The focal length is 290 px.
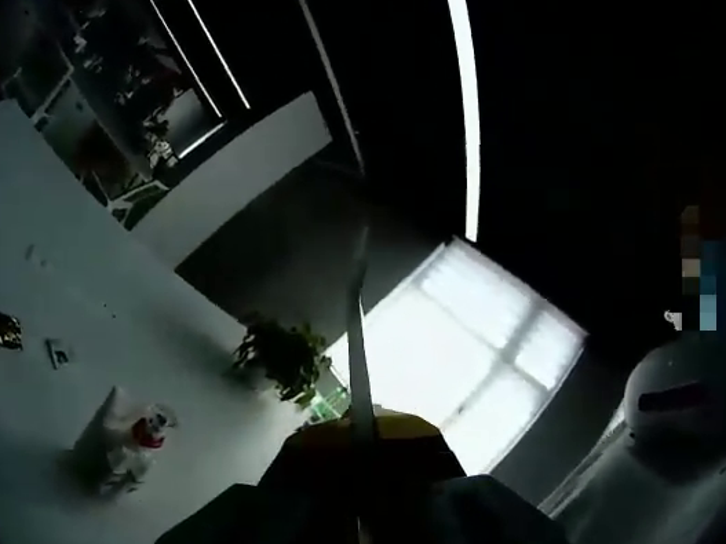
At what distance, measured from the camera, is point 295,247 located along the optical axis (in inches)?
125.26

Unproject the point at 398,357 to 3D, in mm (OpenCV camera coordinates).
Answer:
(309, 730, 2415)

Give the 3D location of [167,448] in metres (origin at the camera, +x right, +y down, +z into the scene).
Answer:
(-0.351, 0.318, 0.365)

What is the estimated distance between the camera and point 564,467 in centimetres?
146.7

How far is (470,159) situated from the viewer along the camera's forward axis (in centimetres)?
182.5

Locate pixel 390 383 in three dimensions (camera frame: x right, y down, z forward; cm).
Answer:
(23.4, 93.1, 230.9)

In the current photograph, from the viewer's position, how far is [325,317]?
270.6 cm

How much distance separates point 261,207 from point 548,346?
3.526 metres

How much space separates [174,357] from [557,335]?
8.791ft

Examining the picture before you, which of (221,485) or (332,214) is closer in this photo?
(221,485)

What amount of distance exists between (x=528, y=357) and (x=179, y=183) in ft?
11.524

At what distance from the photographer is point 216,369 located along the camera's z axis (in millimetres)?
848

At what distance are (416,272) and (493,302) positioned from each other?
0.799 meters

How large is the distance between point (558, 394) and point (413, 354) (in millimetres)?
1325

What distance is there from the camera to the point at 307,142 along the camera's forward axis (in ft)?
9.841

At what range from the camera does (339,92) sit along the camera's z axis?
8.428ft

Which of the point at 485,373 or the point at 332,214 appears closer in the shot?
the point at 485,373

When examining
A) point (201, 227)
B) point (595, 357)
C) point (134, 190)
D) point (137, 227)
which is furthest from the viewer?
point (201, 227)

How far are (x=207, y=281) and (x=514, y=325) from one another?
330.5cm

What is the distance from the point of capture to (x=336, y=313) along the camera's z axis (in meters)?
2.713

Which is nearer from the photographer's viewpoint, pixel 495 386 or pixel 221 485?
pixel 221 485

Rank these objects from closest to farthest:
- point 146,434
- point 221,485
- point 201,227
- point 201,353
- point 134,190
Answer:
point 146,434 → point 221,485 → point 201,353 → point 134,190 → point 201,227

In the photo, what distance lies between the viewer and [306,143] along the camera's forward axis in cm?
299.8
